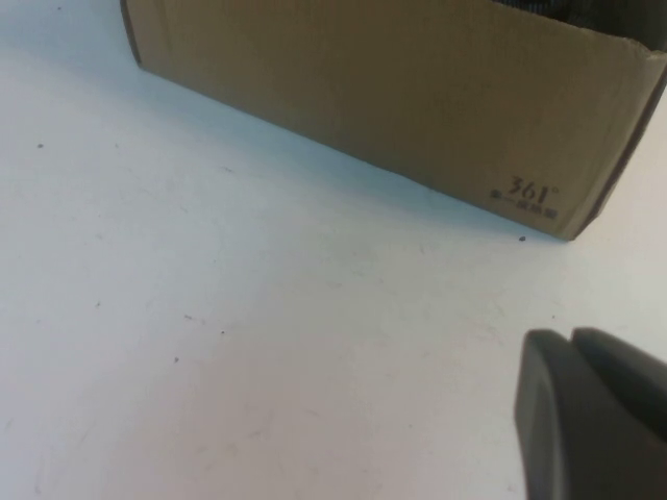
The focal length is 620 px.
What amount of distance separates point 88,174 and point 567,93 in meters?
0.271

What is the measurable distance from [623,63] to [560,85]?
2.9 centimetres

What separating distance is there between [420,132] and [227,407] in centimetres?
18.5

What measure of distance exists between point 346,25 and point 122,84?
0.183m

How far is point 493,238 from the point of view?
0.360 m

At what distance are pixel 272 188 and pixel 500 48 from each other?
0.152m

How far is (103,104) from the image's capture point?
421 millimetres

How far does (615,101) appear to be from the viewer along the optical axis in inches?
11.23

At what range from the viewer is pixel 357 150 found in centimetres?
39.4

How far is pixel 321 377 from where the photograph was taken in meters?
0.301

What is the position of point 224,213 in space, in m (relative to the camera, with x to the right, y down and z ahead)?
(-0.058, -0.026, 0.365)

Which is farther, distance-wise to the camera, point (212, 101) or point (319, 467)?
point (212, 101)

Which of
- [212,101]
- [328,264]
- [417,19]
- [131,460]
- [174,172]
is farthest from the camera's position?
[212,101]

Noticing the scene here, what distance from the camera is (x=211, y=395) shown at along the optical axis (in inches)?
11.55

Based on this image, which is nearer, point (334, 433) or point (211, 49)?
point (334, 433)

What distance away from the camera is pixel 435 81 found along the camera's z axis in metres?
0.328

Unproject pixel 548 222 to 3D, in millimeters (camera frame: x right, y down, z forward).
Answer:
(127, -20, 356)

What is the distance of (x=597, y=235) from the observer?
36.3cm

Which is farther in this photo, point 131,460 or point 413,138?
point 413,138

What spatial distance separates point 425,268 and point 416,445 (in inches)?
3.99

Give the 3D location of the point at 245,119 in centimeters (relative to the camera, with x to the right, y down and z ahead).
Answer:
(-5.3, -9.2, 41.8)

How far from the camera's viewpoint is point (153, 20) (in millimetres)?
406

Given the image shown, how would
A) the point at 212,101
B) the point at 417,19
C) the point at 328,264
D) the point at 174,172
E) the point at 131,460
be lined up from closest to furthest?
the point at 131,460, the point at 417,19, the point at 328,264, the point at 174,172, the point at 212,101
